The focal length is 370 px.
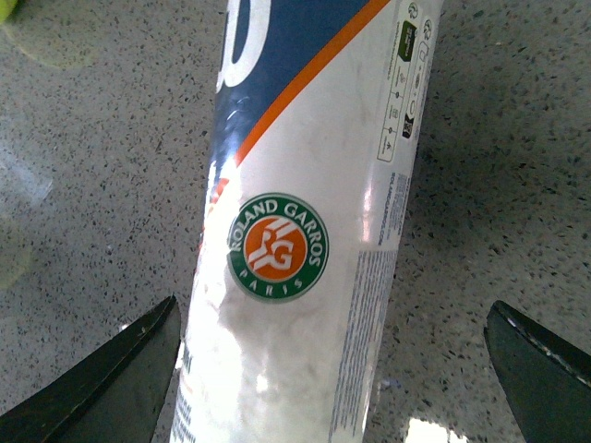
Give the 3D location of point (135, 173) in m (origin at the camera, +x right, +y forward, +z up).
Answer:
(-0.094, 0.214, 0.030)

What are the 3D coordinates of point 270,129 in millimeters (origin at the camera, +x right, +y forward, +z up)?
(-7, 94, 25)

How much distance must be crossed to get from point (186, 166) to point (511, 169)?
0.156 meters

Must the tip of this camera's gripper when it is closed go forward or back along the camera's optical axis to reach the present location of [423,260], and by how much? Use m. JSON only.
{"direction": "forward", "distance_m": 0.057}

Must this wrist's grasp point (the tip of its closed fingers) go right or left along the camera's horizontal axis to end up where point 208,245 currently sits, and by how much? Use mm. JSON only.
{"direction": "left", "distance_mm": 33}

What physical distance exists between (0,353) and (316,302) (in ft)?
0.884

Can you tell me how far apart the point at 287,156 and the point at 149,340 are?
0.054m

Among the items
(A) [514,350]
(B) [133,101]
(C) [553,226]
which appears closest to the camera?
(A) [514,350]

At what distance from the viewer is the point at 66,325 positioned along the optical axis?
23.0cm

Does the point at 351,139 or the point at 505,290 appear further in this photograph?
the point at 505,290

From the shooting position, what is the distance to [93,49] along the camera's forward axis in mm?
227

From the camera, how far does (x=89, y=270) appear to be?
225mm

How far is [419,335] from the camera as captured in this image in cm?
15.8

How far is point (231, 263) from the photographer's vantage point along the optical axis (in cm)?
10.0

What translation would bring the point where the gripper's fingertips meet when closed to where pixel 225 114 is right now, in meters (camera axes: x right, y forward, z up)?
(-0.027, 0.001, 0.053)

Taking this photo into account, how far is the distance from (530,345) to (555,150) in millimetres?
94

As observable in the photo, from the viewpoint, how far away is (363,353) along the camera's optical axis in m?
0.106

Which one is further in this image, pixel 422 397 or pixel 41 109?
pixel 41 109

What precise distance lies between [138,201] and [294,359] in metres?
0.155

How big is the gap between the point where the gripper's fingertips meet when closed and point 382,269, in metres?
0.021

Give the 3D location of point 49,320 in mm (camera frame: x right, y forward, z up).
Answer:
(-159, 235, -61)

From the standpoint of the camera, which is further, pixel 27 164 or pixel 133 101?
pixel 27 164

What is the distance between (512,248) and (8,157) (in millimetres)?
310

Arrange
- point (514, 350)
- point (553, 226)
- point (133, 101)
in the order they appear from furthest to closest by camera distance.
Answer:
1. point (133, 101)
2. point (553, 226)
3. point (514, 350)

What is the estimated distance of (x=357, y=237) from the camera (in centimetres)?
9.8

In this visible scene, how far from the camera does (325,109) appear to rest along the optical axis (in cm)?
9.2

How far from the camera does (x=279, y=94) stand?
93 millimetres
